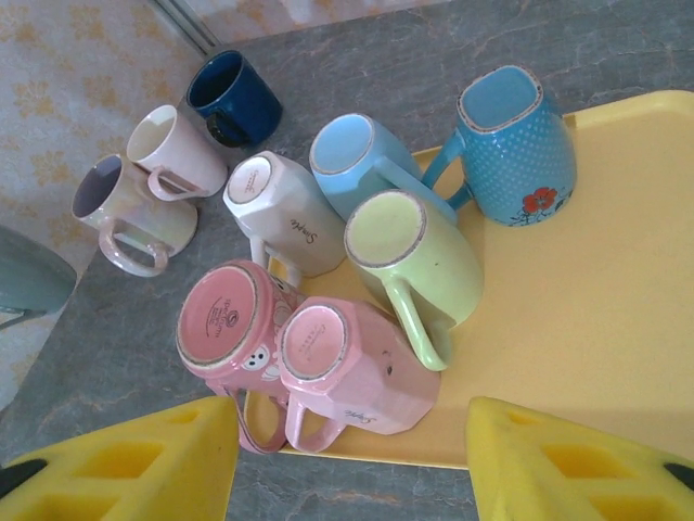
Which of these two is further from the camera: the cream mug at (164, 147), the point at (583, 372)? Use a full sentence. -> As for the cream mug at (164, 147) and the point at (583, 372), the farther away is the cream mug at (164, 147).
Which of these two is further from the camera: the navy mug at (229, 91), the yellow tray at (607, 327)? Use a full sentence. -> As for the navy mug at (229, 91) and the yellow tray at (607, 327), the farther away is the navy mug.
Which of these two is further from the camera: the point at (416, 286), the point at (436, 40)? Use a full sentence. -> As for the point at (416, 286) and the point at (436, 40), the farther away is the point at (436, 40).
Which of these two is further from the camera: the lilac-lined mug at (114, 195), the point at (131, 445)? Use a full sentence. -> As for the lilac-lined mug at (114, 195) and the point at (131, 445), the farther away is the lilac-lined mug at (114, 195).
